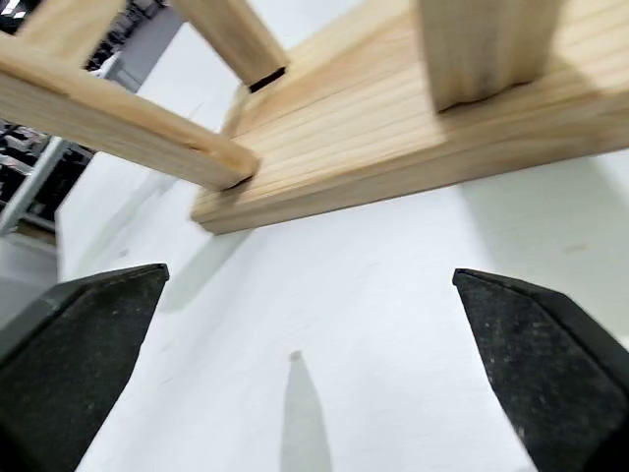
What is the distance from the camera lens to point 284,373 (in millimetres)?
141

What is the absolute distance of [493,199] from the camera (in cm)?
12.1

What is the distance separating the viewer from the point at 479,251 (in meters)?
0.114

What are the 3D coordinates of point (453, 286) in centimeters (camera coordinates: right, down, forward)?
(5.4, 1.3, 11.5)

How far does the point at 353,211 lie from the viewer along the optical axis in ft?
0.525

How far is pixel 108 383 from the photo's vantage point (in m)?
0.071

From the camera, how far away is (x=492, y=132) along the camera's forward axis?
0.115 meters

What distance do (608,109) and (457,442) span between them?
119 millimetres

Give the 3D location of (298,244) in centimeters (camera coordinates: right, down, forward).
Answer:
(-0.9, -0.5, 17.5)

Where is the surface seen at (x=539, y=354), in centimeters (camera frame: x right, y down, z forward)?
(4.8, 2.1, 6.3)

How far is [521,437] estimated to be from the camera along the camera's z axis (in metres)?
0.069

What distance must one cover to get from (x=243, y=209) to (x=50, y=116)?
10.2 centimetres

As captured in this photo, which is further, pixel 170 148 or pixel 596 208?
pixel 170 148

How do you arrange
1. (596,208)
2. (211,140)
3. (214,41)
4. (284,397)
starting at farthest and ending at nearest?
1. (214,41)
2. (211,140)
3. (284,397)
4. (596,208)

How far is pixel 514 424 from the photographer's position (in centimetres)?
7.2

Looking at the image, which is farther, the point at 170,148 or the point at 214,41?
the point at 214,41

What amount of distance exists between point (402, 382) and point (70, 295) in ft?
0.333

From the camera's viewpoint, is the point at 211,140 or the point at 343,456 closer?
the point at 343,456

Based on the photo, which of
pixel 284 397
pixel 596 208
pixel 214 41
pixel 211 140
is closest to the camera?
pixel 596 208

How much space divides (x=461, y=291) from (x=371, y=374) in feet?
0.159

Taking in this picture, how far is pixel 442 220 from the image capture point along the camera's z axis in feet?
0.418

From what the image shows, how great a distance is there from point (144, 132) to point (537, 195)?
179 millimetres

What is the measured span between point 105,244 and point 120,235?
3.9 cm
